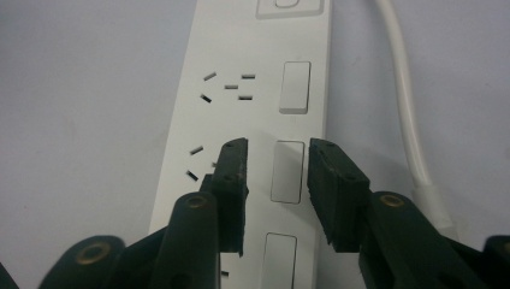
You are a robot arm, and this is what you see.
[INFO] point-to-point distance the power strip at <251, 93>–the switch at <292, 96>: 2 cm
